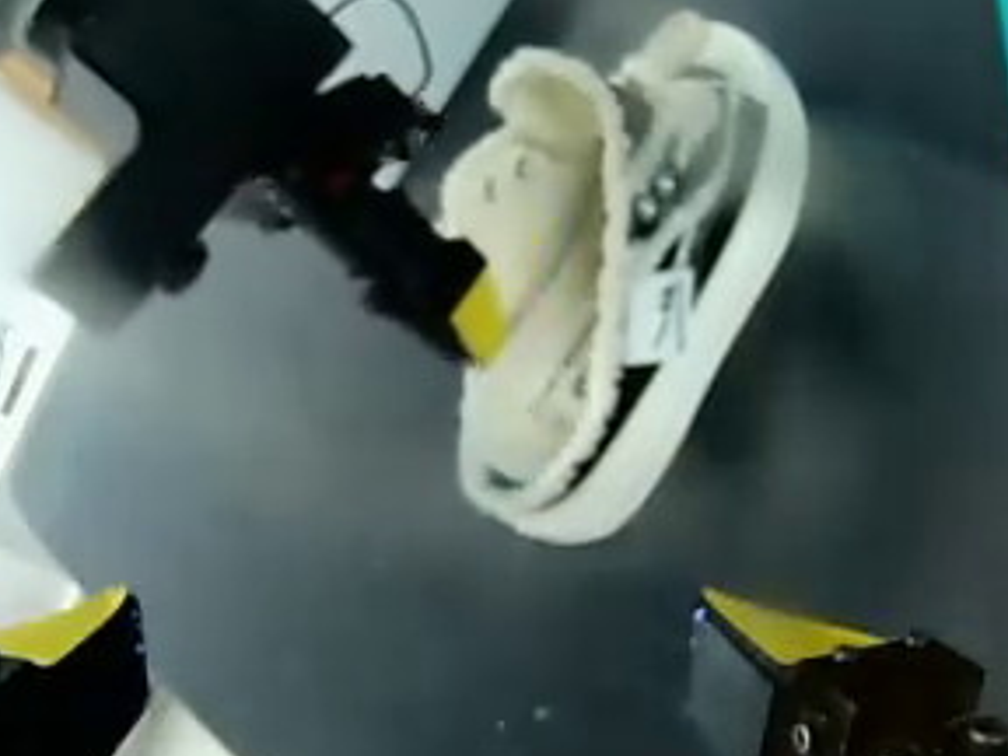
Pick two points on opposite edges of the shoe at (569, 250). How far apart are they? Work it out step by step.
True size: about 13.6 cm
Opposite edges: (447, 189), (735, 333)
Size in the image = sqrt((735 - 447)^2 + (333 - 189)^2) = 322 px
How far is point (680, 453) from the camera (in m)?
0.291
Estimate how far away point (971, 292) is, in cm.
23.7
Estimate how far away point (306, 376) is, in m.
0.467
